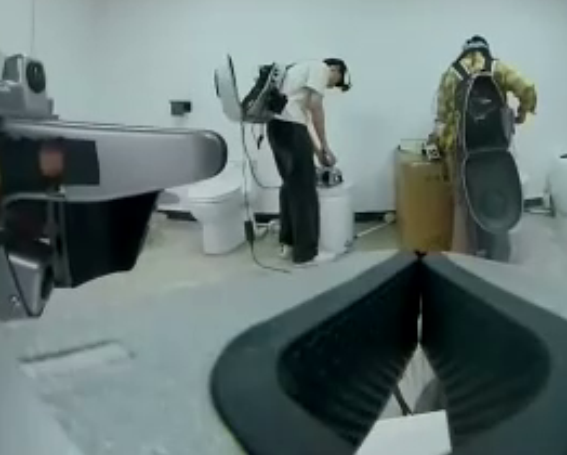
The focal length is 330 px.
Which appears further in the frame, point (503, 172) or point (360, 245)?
point (360, 245)

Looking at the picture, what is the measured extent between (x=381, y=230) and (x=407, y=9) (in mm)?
1941

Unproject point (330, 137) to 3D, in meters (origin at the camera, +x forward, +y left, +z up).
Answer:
(2.786, -0.372, 0.751)

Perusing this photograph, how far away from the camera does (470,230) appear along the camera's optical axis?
173.1 cm

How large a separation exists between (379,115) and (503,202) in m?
1.442

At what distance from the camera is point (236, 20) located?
8.798 ft

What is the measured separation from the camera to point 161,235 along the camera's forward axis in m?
3.005

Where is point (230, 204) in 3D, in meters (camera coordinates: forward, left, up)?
(2.477, 0.369, 0.150)

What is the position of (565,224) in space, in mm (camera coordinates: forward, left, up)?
(2024, -2135, -165)

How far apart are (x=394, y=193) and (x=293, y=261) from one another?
109.6cm

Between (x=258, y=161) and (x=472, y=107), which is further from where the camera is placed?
(x=258, y=161)

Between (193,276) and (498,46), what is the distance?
298.7 cm

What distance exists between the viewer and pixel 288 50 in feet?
8.658

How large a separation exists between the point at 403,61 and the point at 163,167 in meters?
2.786

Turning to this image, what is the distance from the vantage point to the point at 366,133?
2688 mm

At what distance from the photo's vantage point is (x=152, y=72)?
305.1cm

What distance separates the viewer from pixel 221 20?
2721 millimetres

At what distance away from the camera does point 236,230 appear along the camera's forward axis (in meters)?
2.656

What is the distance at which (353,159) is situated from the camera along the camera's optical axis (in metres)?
2.794

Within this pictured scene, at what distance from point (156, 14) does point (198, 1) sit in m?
0.456

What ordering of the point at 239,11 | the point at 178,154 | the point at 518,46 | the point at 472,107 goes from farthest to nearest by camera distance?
the point at 239,11
the point at 518,46
the point at 472,107
the point at 178,154

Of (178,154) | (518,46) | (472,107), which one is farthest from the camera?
(518,46)

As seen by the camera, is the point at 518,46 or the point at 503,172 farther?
the point at 518,46
